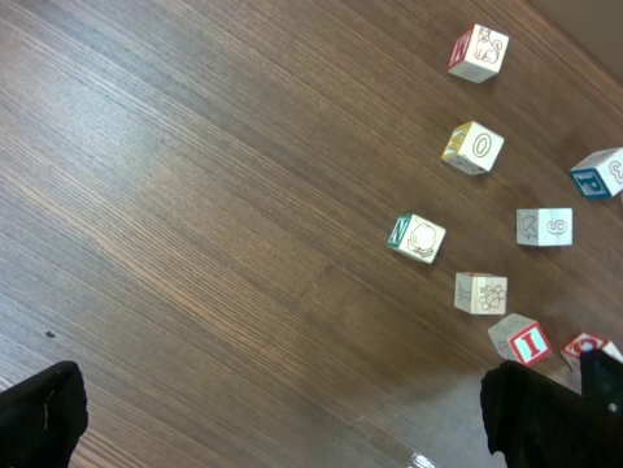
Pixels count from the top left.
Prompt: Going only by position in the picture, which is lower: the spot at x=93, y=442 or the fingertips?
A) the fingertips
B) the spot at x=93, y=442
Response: B) the spot at x=93, y=442

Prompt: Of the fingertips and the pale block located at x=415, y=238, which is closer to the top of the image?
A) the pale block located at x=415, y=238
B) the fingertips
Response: A) the pale block located at x=415, y=238

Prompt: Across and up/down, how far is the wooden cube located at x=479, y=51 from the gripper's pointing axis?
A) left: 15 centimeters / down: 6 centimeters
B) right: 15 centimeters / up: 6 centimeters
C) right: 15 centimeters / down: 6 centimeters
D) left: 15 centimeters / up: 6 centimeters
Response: B) right: 15 centimeters / up: 6 centimeters

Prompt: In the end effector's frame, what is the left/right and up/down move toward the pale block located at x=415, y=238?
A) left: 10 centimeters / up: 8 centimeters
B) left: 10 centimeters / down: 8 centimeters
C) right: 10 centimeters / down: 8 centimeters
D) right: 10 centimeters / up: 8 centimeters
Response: C) right: 10 centimeters / down: 8 centimeters

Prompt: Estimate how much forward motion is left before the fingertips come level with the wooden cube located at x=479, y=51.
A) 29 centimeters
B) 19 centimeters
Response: A) 29 centimeters

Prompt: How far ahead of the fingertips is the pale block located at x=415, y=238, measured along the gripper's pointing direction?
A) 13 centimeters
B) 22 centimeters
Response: B) 22 centimeters

